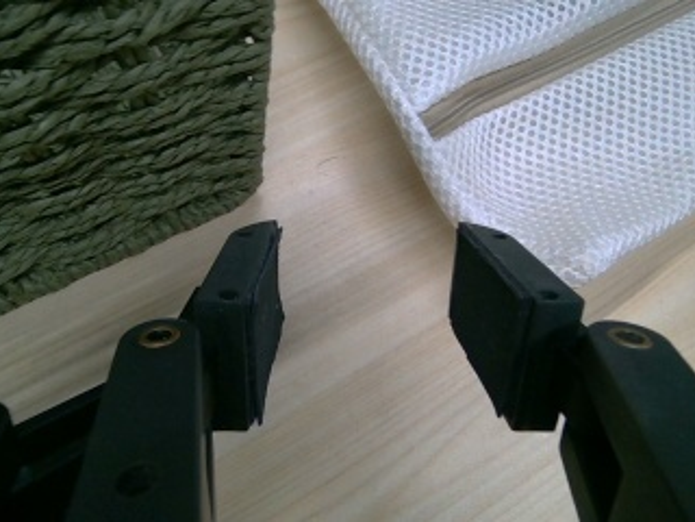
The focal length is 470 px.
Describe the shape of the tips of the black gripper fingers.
The tips are blocky, with flat faces and angular edges.
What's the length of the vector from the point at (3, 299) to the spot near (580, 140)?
0.206m.
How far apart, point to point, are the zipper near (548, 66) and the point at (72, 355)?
0.207m.
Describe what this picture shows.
Two black gripper fingers reach over a light wood-grain surface, with a dark green woven item at the upper left and a white mesh item with a beige zipper at the upper right.
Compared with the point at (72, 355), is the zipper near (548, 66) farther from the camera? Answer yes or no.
Yes.
